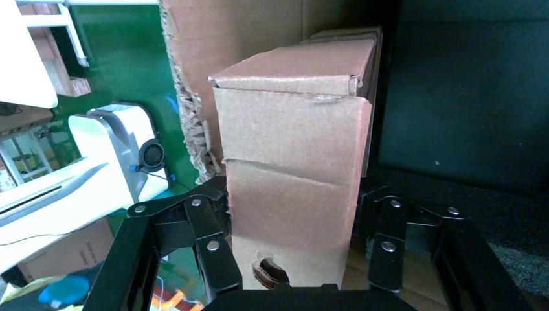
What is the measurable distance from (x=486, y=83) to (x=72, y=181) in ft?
5.44

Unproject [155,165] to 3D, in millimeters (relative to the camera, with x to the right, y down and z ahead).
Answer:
(-700, 39, 1639)

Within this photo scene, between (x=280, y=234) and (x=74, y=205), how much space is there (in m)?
1.61

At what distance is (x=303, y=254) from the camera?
0.14m

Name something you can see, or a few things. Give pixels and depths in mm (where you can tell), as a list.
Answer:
- large box (194, 96)
- small box (291, 188): 124 mm

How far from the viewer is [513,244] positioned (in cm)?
23.6

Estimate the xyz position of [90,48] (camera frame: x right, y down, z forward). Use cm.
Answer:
(-112.5, -66.9, 169.8)

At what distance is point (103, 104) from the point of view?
1854mm

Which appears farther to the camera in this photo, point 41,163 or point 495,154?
point 41,163

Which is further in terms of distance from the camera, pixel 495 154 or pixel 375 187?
pixel 495 154

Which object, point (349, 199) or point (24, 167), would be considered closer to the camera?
point (349, 199)

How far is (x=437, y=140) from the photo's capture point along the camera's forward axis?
0.31m

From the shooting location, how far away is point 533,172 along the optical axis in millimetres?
280

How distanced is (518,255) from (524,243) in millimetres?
14

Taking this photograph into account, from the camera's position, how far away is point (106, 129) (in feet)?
4.58

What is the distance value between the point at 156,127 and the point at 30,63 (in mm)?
972

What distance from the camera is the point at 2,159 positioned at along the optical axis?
96.96 inches

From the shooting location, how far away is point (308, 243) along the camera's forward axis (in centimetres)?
13.3
